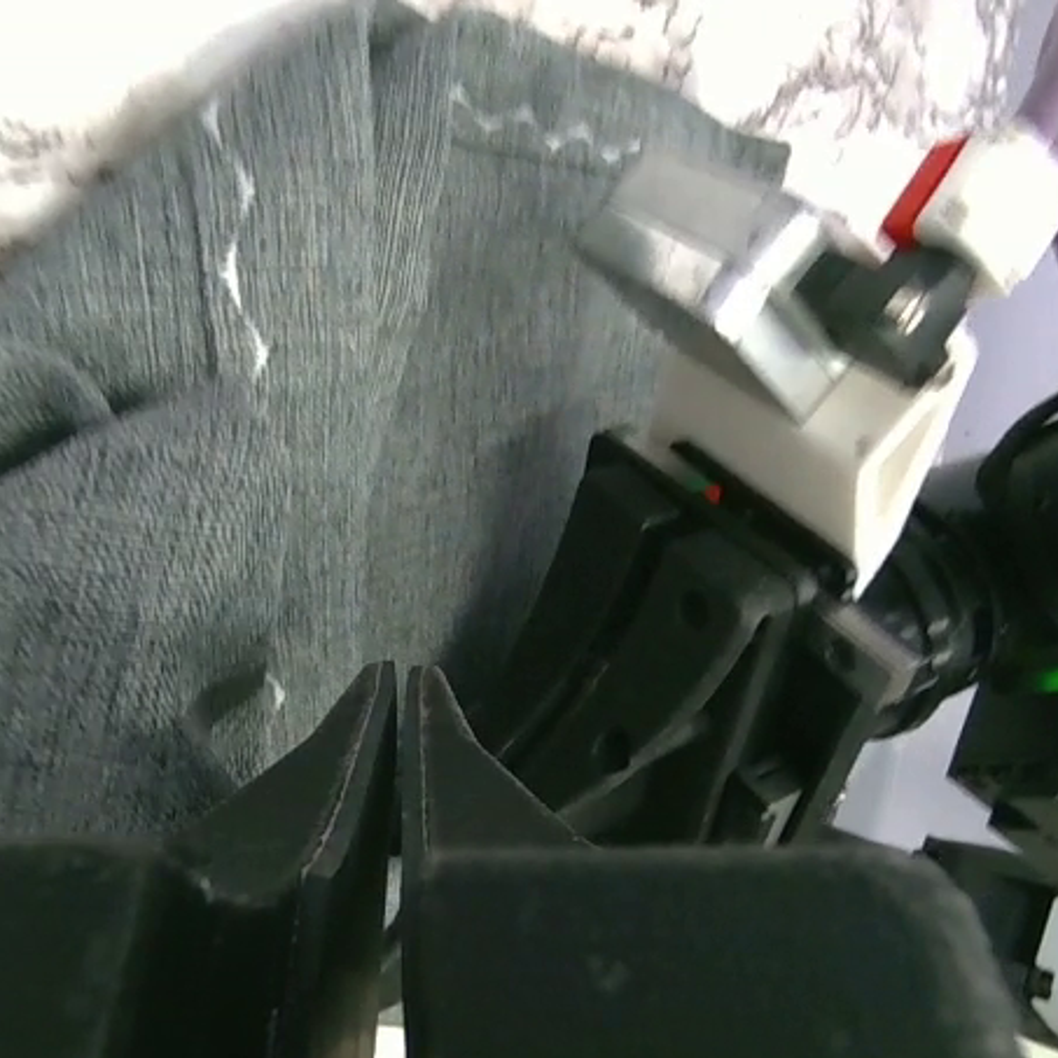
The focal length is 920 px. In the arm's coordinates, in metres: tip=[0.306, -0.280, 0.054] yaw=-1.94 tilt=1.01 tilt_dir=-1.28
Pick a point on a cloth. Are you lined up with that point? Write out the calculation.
Cloth: at (244, 444)
Going straight down, the gripper lands at: (289, 646)
Gap right in the image ≈ -0.009 m
Gap up in the image ≈ 0.039 m
Image right, in the arm's axes = (cos(yaw), sin(yaw)) = (cos(-1.94), sin(-1.94)) = (-0.361, -0.933)
Image up, in the arm's axes = (-sin(yaw), cos(yaw)) = (0.933, -0.361)
Move = gap right * image right + gap up * image up = -0.009 * (-0.361, -0.933) + 0.039 * (0.933, -0.361) = (0.040, -0.006) m
New position = tip + move = (0.306, -0.280) + (0.040, -0.006) = (0.346, -0.286) m
Distance to move = sqrt(0.040^2 + (-0.006)^2) = 0.040 m
Lined up (within 0.02 m)? 0.040 >= 0.02, so no
